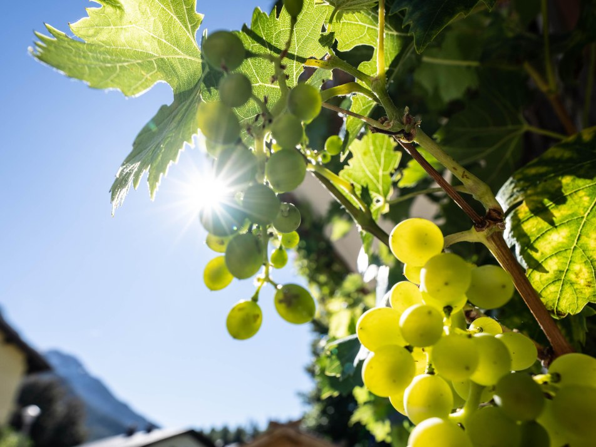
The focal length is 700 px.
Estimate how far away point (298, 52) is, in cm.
24.9
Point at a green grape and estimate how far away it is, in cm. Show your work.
Position in the image: (388, 370)
Opposite edges: (368, 388), (409, 352)
Apparent span = sqrt((409 - 368)^2 + (388 - 352)^2) = 55 px
Real span: about 1.6 cm
Depth = focal length * real span / apparent span = 700 * 1.6 / 55 = 20.4 cm
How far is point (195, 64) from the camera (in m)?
0.260
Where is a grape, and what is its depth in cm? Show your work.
Position in the image: (416, 241)
Opposite edges: (389, 243), (442, 239)
Apparent span = sqrt((442 - 389)^2 + (243 - 239)^2) = 53 px
Real span: about 1.7 cm
Depth = focal length * real span / apparent span = 700 * 1.7 / 53 = 22.5 cm
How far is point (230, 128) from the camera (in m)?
0.192
